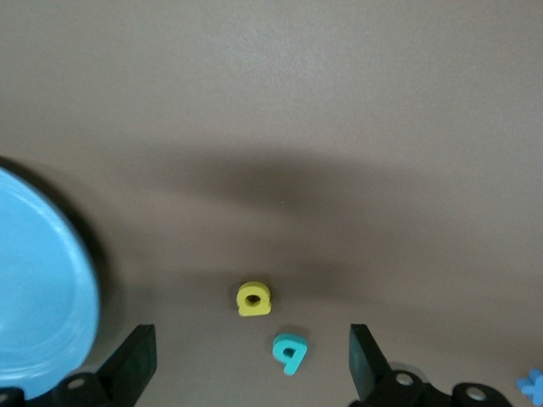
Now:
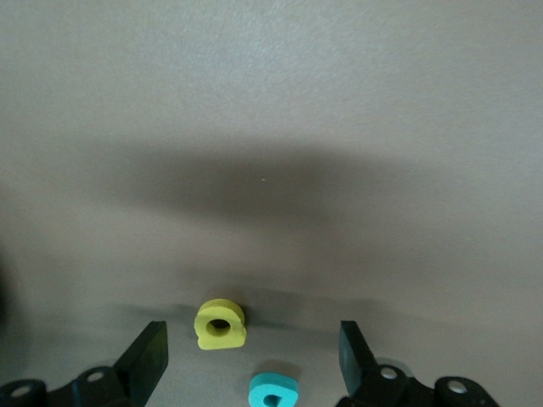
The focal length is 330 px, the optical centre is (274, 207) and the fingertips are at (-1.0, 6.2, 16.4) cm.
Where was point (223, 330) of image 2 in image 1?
[255, 302]
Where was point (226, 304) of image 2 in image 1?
[258, 285]
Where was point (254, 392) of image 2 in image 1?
[276, 346]
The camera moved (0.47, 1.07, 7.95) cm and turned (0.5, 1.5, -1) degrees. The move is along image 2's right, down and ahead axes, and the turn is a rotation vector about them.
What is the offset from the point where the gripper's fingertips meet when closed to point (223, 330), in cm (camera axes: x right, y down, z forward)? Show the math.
Same point in image 1: (255, 302)
Lens distortion: small
Corrected for the turn = (255, 302) rotated by (-0.5, -1.5, 1) degrees = (245, 305)
Disparity in y = 305 - 330 = -25 px
Pixels from centre = 305 - 207 = 98 px
Depth = (focal length · move down - pixels from centre · move ahead) / disparity = (330 · 1.07 - 98 · 7.95) / (-25) = (353.1 - 779.1) / (-25) = -426 / (-25) = 17.0 cm
Right of the camera = (x - centre x) · depth / focal length = (223 - 274) · 17.0 / 330 = -2.6 cm
Down from the camera = (y - centre y) · depth / focal length = (330 - 207) · 17.0 / 330 = 6.3 cm
From the fingertips = (right, down, depth) - fingertips = (-2.6, 6.3, 17.0) - (-1.0, 6.2, 16.4) = (-1.6, 0.1, 0.6) cm
Between the fingers? maybe
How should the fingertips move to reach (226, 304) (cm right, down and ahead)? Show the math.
Same point in image 1: (258, 285)
Lens distortion: small
Corrected for the turn = (258, 285) rotated by (-0.5, -1.5, 1) degrees = (248, 288)
Disparity in x = 248 - 226 = 22 px
Pixels from centre = 248 - 274 = -26 px
Depth = (focal length · move right - pixels from centre · move ahead) / disparity = (330 · 0.47 - (-26) · 7.95) / 22 = (155.1 - (-206.7)) / 22 = 361.8 / 22 = 16.4 cm
Right of the camera = (x - centre x) · depth / focal length = (226 - 274) · 16.4 / 330 = -2.4 cm
Down from the camera = (y - centre y) · depth / focal length = (304 - 207) · 16.4 / 330 = 4.8 cm
From the fingertips = (right, down, depth) - fingertips = (-2.4, 4.8, 16.4) - (-1.0, 6.2, 16.4) = (-1.4, -1.4, 0.0) cm
Between the fingers? maybe
